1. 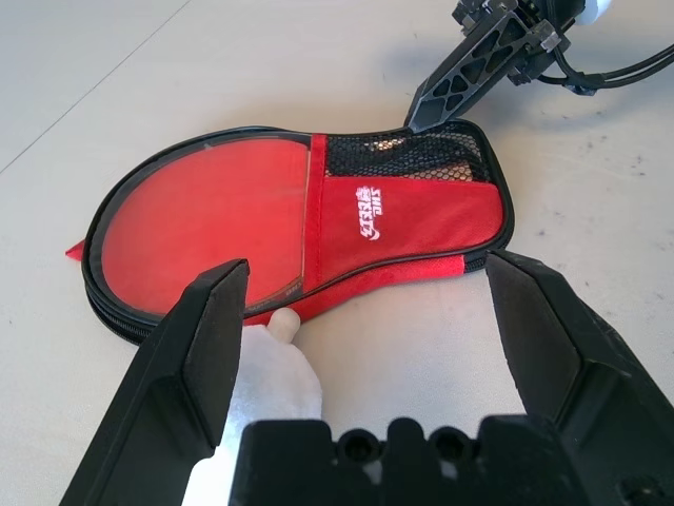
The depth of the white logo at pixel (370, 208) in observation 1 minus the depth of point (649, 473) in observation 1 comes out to nineteen centimetres.
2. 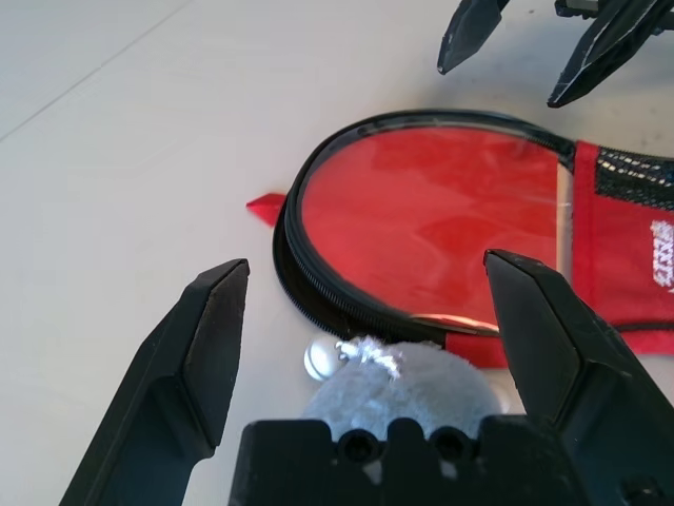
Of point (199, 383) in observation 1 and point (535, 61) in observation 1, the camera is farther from point (535, 61) in observation 1.
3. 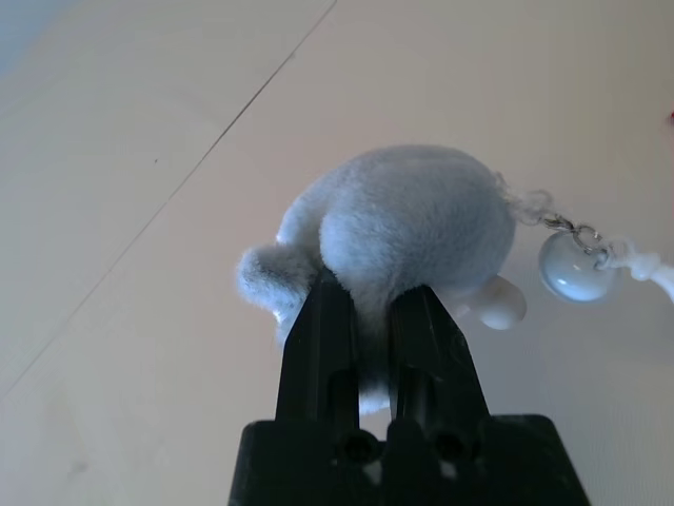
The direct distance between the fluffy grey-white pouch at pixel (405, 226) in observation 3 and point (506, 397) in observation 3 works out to ten centimetres.
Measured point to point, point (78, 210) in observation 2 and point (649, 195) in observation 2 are thirty-six centimetres apart.
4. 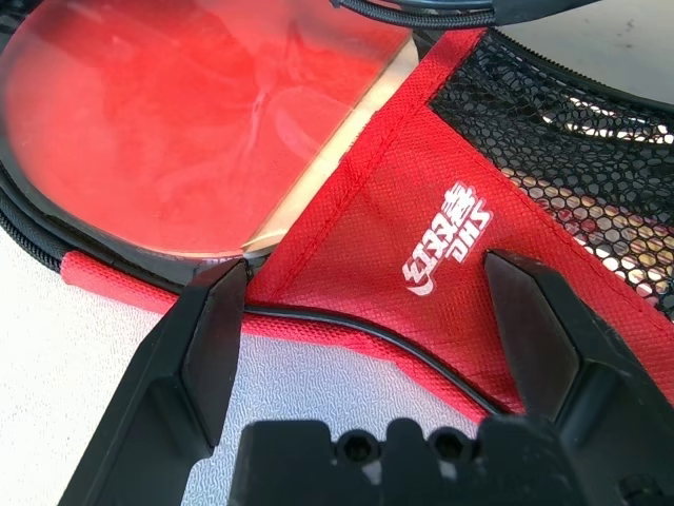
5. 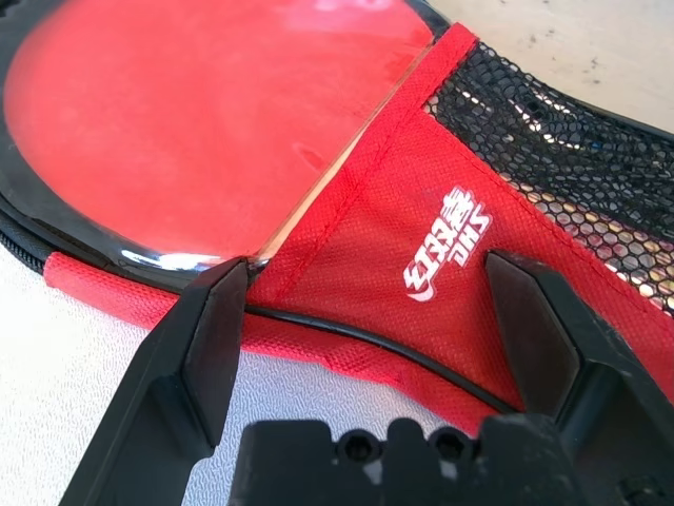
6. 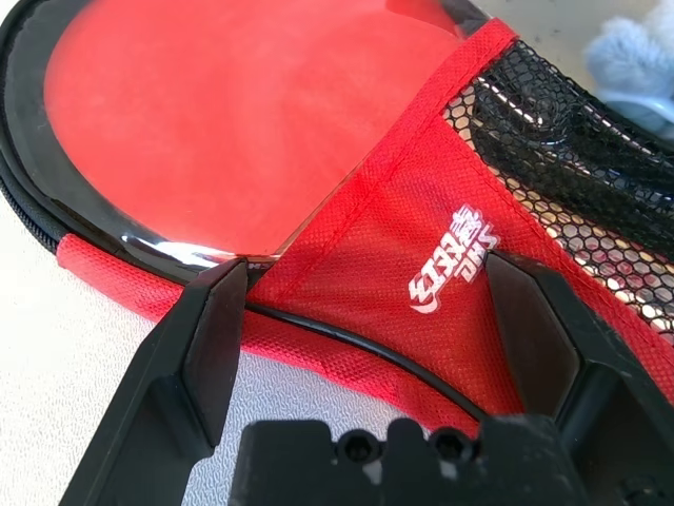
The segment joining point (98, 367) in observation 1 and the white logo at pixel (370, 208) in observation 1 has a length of nineteen centimetres.
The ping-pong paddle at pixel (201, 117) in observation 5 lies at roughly fifteen centimetres from the camera.
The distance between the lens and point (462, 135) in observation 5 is fourteen centimetres.
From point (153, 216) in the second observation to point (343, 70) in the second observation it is twenty-two centimetres.
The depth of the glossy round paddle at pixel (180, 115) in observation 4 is fifteen centimetres.
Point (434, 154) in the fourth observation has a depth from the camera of thirteen centimetres.
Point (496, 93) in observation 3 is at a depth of twenty-three centimetres.
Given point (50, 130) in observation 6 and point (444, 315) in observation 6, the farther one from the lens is point (50, 130) in observation 6.
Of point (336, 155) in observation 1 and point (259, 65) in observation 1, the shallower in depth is point (336, 155) in observation 1.
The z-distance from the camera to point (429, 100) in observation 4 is fourteen centimetres.
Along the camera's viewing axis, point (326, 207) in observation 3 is twelve centimetres out.
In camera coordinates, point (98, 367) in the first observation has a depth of twenty-four centimetres.
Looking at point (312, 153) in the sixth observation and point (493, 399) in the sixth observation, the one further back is point (312, 153) in the sixth observation.
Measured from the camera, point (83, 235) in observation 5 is thirteen centimetres away.
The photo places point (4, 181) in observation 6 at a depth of fourteen centimetres.
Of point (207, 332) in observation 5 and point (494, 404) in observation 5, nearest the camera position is point (207, 332) in observation 5.
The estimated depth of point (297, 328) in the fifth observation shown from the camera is eleven centimetres.
